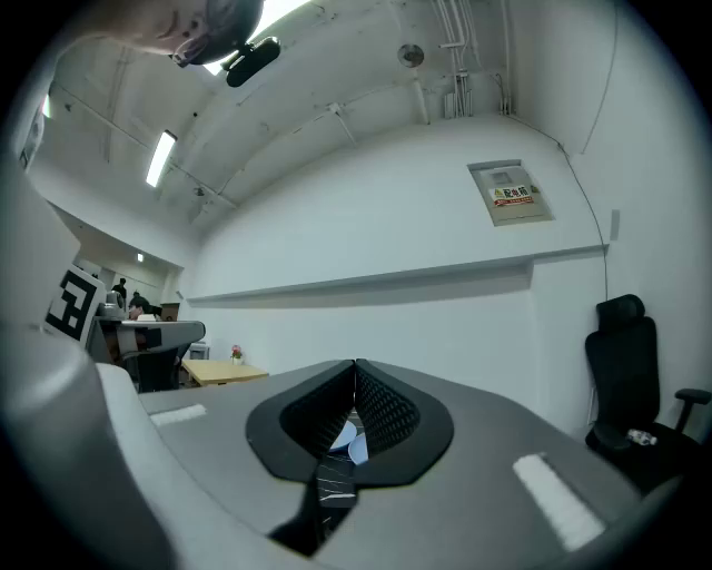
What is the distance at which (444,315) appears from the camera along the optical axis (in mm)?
879

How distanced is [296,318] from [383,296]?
29.29 inches

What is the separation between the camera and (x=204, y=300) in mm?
2224

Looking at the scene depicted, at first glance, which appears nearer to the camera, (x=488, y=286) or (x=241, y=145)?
(x=488, y=286)

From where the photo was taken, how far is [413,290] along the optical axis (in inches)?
39.59

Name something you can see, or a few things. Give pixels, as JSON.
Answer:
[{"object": "blue plates", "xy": [358, 450]}]

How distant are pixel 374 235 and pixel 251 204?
87.31 inches

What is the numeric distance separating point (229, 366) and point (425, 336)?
1667 mm

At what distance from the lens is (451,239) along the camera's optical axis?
83.4 cm

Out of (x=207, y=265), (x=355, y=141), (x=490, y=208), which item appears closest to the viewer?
(x=490, y=208)

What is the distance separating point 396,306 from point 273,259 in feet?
3.80

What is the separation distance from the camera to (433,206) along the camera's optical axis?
0.94 m

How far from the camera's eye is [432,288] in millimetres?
957

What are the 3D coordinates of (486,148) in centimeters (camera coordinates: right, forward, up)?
(98.4, 88.0, 98.9)

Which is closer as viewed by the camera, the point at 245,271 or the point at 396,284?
the point at 396,284

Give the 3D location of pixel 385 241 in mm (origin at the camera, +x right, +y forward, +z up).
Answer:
(177, 1004, 234)

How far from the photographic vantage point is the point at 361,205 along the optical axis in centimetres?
118.7

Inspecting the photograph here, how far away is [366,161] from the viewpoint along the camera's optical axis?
134.3 cm
